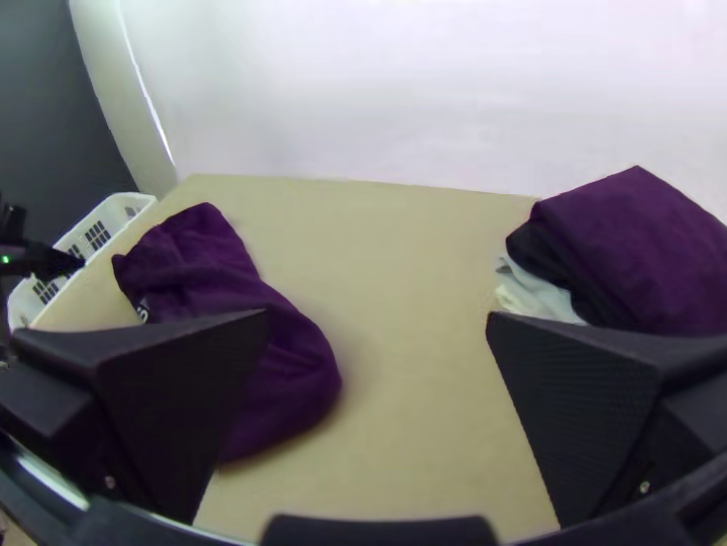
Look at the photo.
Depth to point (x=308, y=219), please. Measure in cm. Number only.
55.7
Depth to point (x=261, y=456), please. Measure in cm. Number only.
28.8
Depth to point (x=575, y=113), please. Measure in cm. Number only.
44.8
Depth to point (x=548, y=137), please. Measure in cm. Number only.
50.1
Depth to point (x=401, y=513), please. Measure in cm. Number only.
23.1
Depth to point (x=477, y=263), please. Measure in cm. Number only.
41.0
